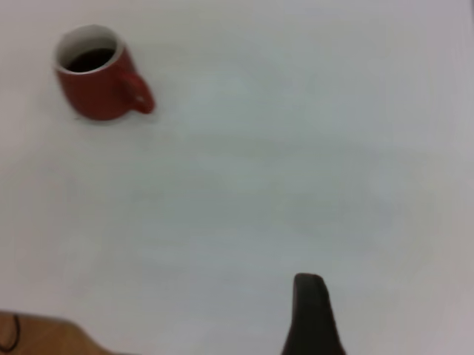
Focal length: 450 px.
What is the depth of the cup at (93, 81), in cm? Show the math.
Physical size ≈ 9.5 cm
Edges: (65, 97), (131, 60)
Size in the image = √((131 − 65)² + (97 − 60)²) = 76 px
Distance from the camera = focal length × physical size ÷ size in the image = 450 × 9.5 ÷ 76 = 56.2 cm
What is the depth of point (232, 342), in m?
0.457
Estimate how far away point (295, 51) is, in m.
0.645
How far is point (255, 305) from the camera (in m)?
0.474
